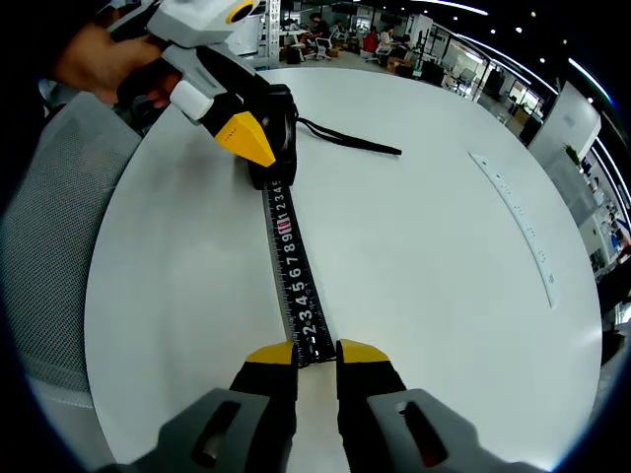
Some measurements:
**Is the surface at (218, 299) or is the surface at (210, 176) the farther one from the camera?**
surface at (210, 176)

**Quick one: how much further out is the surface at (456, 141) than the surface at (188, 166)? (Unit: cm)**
8.1

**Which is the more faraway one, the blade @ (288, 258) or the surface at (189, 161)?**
surface at (189, 161)

